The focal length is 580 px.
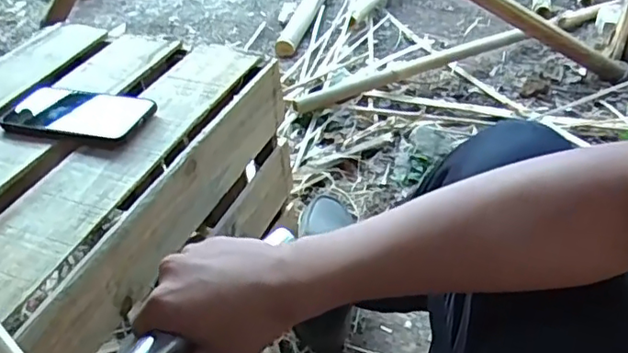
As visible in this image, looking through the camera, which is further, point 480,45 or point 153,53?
point 480,45

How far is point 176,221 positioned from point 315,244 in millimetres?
260

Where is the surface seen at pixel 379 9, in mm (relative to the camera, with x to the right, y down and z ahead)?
(183, -464, 1619)

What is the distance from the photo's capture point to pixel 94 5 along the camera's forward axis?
200.1 centimetres

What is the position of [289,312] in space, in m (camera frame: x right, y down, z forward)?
(-0.016, 0.089, 0.386)

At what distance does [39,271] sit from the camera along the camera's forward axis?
19.12 inches

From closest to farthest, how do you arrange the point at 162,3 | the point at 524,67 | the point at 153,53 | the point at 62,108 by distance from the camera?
the point at 62,108, the point at 153,53, the point at 524,67, the point at 162,3

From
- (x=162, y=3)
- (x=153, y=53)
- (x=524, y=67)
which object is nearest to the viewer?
(x=153, y=53)

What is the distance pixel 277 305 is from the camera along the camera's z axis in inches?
15.17

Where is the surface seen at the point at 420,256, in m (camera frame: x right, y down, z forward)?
(0.069, 0.052, 0.379)

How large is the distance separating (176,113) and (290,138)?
1.917 ft

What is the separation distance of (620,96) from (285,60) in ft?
2.600

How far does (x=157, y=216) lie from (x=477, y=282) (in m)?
0.335

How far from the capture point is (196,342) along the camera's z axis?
0.398 meters

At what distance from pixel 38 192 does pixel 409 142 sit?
2.479 feet

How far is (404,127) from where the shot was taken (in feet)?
3.947

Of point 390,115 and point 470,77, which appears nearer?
point 390,115

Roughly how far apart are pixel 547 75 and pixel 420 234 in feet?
3.516

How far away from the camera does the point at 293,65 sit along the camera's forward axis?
1.468 m

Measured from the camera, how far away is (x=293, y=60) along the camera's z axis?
4.991ft

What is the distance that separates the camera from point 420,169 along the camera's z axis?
1104 millimetres

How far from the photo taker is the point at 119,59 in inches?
30.05

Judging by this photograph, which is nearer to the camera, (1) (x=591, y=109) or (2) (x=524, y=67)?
(1) (x=591, y=109)
